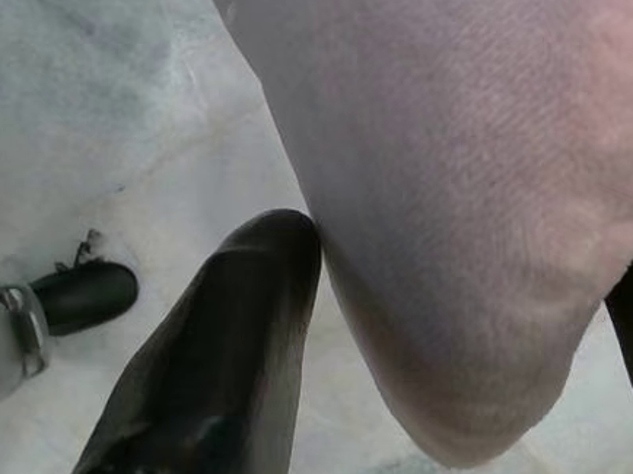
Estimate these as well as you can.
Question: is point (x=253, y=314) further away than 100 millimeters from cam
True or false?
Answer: false

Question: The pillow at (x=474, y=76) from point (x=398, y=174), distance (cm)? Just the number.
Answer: 1.3

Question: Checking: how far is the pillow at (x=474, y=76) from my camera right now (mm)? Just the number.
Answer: 58

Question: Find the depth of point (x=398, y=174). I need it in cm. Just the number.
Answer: 6.5

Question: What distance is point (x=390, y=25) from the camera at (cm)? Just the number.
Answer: 5.9

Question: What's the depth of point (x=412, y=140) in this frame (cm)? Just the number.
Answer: 6.2

